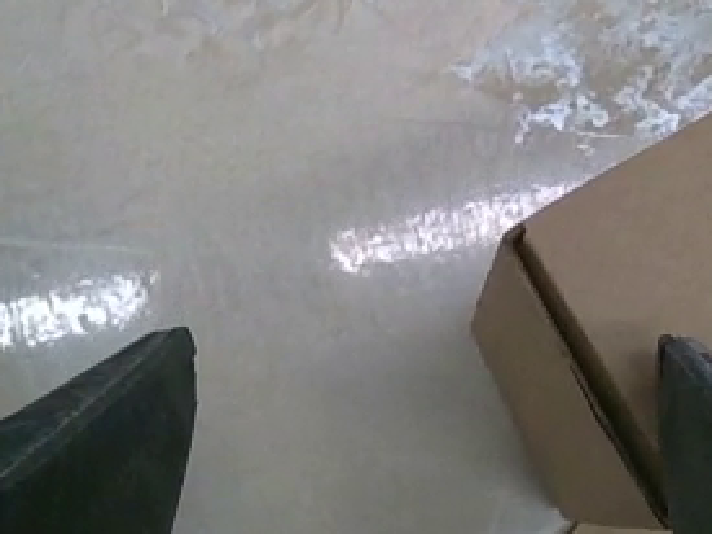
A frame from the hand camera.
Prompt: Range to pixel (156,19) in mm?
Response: 250 mm

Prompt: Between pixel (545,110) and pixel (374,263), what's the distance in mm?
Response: 57 mm

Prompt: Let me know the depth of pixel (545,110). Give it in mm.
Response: 248 mm

